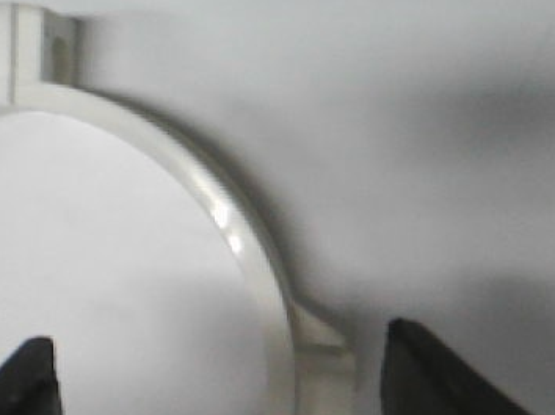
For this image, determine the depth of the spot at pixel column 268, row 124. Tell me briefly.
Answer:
The spot at pixel column 268, row 124 has a depth from the camera of 0.16m.
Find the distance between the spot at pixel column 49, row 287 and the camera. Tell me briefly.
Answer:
The camera sees the spot at pixel column 49, row 287 at a depth of 0.17m.
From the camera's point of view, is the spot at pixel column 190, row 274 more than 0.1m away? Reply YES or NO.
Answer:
YES.
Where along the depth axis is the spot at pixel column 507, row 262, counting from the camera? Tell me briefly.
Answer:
From the lens, the spot at pixel column 507, row 262 is about 0.16m away.
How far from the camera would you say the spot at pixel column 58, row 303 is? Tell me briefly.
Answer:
Measured from the camera, the spot at pixel column 58, row 303 is 0.17m away.
